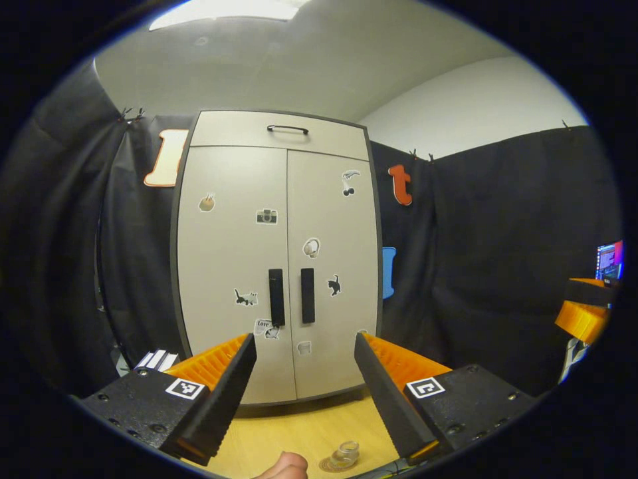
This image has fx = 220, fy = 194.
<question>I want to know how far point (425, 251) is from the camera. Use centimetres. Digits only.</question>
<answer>116.0</answer>
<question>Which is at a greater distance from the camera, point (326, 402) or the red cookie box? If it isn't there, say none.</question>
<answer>none</answer>
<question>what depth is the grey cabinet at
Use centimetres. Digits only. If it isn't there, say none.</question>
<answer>45.3</answer>
